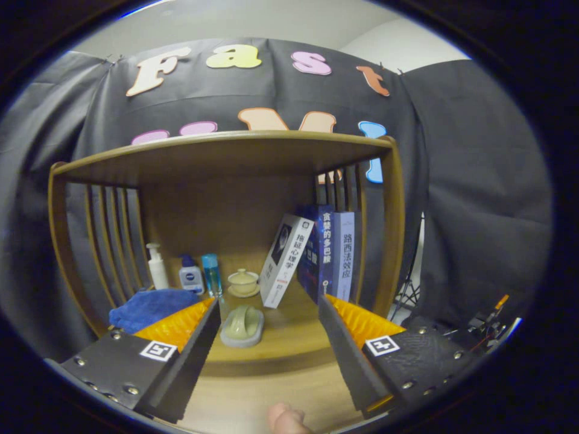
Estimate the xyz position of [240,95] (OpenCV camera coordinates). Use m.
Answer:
(-0.168, -0.537, 0.601)

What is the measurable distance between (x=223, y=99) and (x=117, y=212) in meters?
0.577

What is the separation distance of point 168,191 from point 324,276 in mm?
506

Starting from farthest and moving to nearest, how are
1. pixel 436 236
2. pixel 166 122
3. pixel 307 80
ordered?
pixel 436 236 → pixel 307 80 → pixel 166 122

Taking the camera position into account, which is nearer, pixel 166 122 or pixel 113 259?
pixel 113 259

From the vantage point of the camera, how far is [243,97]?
604mm

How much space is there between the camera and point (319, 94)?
2.250ft

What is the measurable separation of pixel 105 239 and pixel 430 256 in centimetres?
138.6

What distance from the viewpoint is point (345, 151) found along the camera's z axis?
313 mm

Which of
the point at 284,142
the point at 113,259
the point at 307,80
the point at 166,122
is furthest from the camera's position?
the point at 307,80

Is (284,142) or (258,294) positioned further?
(258,294)

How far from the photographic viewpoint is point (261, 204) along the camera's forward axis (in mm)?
579

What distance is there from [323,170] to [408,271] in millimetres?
936

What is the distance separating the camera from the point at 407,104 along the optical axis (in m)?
0.841

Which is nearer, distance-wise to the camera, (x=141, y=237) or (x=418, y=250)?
(x=141, y=237)

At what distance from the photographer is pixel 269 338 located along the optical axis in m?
0.304

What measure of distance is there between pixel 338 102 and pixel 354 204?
618 millimetres

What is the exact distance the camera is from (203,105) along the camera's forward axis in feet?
1.850

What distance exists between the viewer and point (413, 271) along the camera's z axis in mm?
1024

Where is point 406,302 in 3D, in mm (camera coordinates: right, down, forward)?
(846, 663, 1081)

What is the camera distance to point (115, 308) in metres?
0.243

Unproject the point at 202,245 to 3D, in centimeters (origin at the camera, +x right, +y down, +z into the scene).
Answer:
(-25.3, 9.4, 53.6)

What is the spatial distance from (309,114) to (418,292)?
1.323 meters
